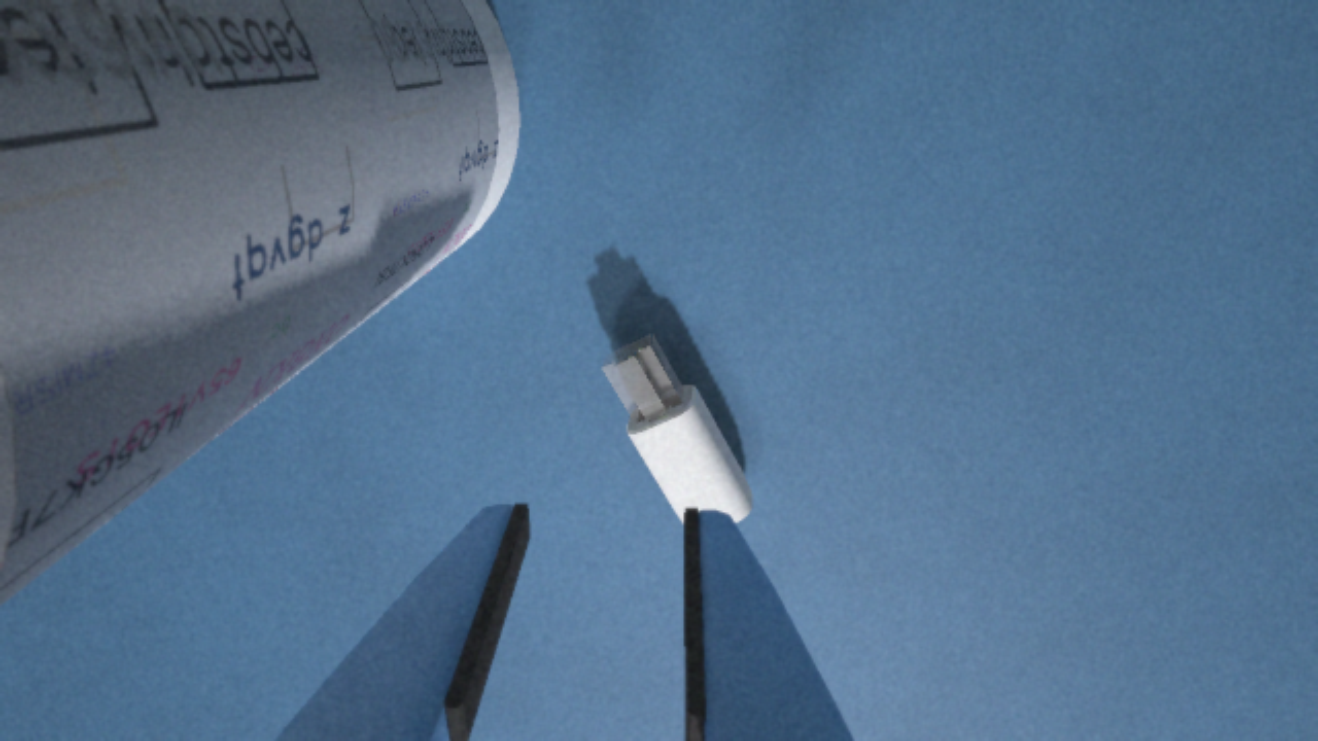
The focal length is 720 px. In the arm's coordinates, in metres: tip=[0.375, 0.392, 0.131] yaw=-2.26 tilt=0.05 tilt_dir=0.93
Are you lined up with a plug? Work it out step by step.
Plug: at (676, 433)
Where the gripper would land: (636, 399)
Gap right in the image ≈ 0.009 m
Gap up in the image ≈ -0.006 m
Image right, in the arm's axes = (cos(yaw), sin(yaw)) = (cos(-2.26), sin(-2.26)) = (-0.636, -0.772)
Image up, in the arm's axes = (-sin(yaw), cos(yaw)) = (0.772, -0.636)
Move = gap right × image right + gap up × image up = 0.009 × (-0.636, -0.772) + (-0.006) × (0.772, -0.636) = (-0.010, -0.003) m
Target = tip + move = (0.375, 0.392) + (-0.010, -0.003) = (0.365, 0.389) m
Length of the move = √((-0.010)² + (-0.003)²) = 0.010 m
Lined up (within 0.02 m)? 0.010 < 0.02, so yes
